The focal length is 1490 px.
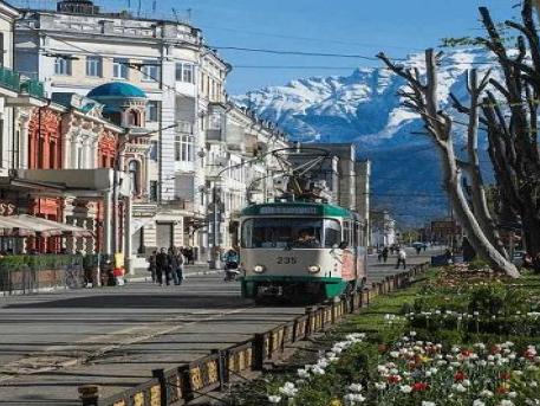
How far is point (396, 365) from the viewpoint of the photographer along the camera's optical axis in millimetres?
13338

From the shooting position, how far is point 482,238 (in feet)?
156

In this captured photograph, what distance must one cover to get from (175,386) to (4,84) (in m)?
49.0

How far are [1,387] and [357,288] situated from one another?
26.8m

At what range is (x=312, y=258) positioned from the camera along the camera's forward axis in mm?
35299

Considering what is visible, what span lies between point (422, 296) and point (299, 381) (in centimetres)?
1996

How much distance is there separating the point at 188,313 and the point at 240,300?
7830 mm

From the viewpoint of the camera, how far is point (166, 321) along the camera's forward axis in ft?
95.7

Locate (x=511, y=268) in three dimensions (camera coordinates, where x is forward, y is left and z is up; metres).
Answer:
(48.15, -7.74, -2.09)

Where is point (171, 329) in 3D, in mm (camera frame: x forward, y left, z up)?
(26384, 1732, -2234)

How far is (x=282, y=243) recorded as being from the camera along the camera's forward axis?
3554 cm

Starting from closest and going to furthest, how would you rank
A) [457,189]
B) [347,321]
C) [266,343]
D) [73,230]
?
[266,343]
[347,321]
[457,189]
[73,230]

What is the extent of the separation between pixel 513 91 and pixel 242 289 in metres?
12.7

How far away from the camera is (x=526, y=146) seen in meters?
45.1

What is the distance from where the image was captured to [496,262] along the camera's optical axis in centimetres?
4776

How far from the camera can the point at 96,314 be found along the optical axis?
32.1 metres

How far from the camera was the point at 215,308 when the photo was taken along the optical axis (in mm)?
35329

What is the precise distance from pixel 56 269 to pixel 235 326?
27662 millimetres

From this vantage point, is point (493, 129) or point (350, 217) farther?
point (493, 129)

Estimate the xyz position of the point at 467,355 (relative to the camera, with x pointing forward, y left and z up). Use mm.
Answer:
(13675, -1802, -1392)

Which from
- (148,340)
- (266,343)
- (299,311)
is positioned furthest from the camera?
(299,311)

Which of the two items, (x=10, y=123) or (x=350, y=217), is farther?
(x=10, y=123)

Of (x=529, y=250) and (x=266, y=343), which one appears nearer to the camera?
(x=266, y=343)
